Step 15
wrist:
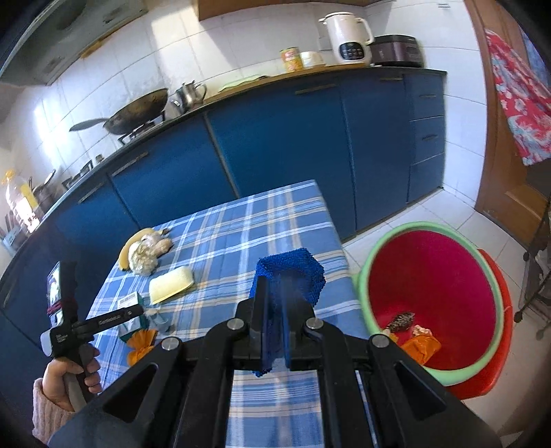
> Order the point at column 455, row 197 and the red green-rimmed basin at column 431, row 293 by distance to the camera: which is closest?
I'd say the red green-rimmed basin at column 431, row 293.
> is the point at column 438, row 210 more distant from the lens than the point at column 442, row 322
Yes
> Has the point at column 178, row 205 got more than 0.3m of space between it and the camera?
Yes
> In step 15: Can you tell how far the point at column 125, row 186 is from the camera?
It's roughly 0.572m from the lens.
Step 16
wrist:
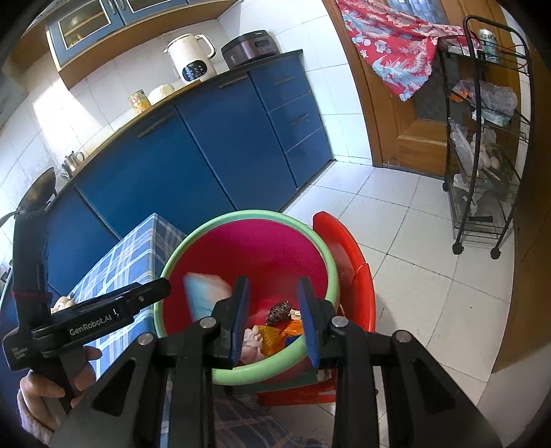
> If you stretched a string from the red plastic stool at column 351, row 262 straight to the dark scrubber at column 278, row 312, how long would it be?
Just about 0.241m.
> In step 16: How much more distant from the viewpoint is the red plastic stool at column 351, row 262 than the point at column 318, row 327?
Approximately 0.175m.
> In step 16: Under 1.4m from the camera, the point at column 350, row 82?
Yes
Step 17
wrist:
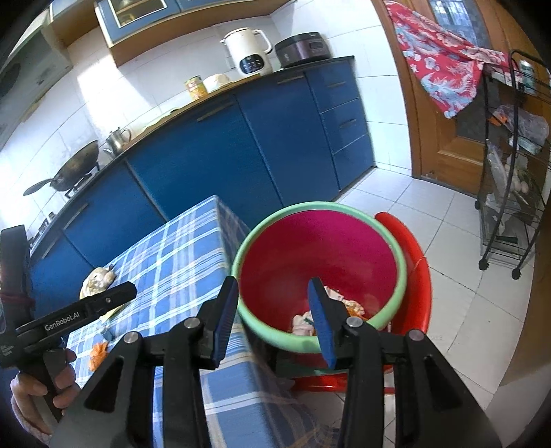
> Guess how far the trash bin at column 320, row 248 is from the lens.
The depth is 0.404m.
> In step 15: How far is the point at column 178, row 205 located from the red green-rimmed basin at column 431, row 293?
Approximately 0.758m.
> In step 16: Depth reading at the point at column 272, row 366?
Approximately 0.154m.
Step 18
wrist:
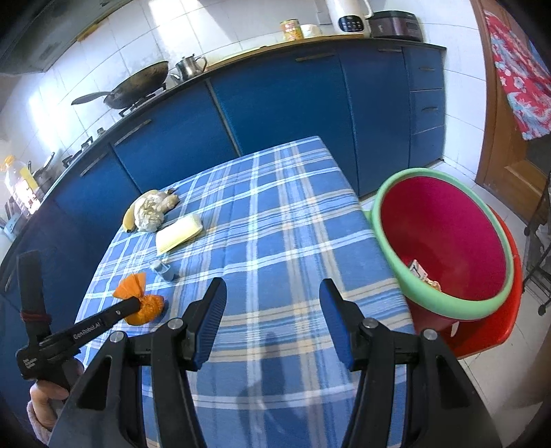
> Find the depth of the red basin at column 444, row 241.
Roughly 0.317m.
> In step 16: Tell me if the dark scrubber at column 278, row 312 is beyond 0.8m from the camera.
No
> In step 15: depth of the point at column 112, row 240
The point at column 112, row 240 sits about 0.638m away.
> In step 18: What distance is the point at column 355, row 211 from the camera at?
Around 0.253m.
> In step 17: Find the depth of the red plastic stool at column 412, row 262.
Its depth is about 0.263m.
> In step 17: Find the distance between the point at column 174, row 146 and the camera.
0.650m from the camera.
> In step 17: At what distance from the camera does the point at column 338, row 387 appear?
Somewhere near 0.349m.
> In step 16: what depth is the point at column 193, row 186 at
The depth is 0.788m.
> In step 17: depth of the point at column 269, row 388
About 0.184m from the camera.
